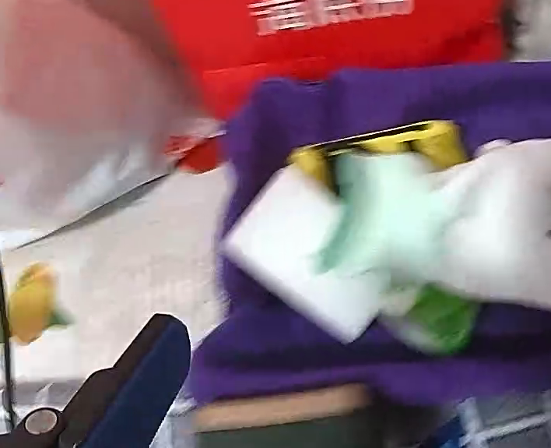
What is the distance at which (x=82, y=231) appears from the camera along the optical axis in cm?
35.6

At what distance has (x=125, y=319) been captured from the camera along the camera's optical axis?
0.309 meters

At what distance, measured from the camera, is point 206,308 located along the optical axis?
0.299 m

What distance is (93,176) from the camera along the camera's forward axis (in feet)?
1.035

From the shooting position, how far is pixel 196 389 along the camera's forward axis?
0.711 feet

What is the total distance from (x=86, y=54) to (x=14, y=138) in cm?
7.3

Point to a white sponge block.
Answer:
(297,259)

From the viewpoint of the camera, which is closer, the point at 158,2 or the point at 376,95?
the point at 158,2

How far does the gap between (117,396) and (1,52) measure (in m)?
0.218

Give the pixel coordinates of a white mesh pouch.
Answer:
(531, 235)

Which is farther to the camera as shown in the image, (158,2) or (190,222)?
(190,222)

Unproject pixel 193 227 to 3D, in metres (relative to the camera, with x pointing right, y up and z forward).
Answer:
(-0.058, -0.003, 0.332)

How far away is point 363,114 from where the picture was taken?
1.039 ft

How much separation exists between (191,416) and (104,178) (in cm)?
16.8

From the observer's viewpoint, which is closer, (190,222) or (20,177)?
(20,177)

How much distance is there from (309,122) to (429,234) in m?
0.147

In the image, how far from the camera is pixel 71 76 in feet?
0.891

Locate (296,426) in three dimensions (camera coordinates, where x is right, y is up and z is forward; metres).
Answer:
(0.005, -0.084, 0.188)

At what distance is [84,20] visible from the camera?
0.916 ft

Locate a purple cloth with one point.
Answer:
(468, 104)
